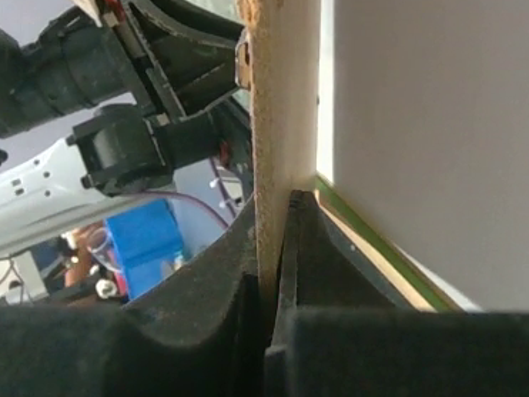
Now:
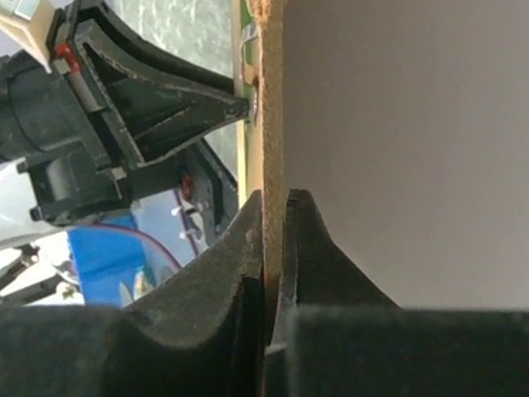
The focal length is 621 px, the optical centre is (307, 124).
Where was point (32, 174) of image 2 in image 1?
[80, 146]
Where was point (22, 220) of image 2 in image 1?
[74, 189]
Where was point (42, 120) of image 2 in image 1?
[92, 73]
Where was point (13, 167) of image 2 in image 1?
[63, 140]
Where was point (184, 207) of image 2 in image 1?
[220, 178]
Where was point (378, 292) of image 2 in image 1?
on the gripper
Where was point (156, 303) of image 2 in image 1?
on the gripper
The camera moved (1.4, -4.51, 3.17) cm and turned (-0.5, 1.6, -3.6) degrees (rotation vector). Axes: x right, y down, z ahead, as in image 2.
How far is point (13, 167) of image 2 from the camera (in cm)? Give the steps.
Same point in image 1: (63, 140)
Lens distortion: small
With the camera's turn undone = (63, 140) rotated by (0.5, -1.6, 3.6) degrees = (42, 119)
Shift in y = 119 - 167 = -48 px
Pixels from centre = 119 - 124 = -5 px
Depth = (focal length * move down - pixels from centre * move ahead) / shift = (621 * (-4.51) - (-5) * 3.17) / (-48) = (-2800.71 - (-15.85)) / (-48) = -2784.86 / (-48) = 58.0 cm
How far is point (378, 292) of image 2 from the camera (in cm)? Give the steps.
Same point in image 1: it moves with the camera, so can't triangulate
Depth by eye ≈ 8.4 cm
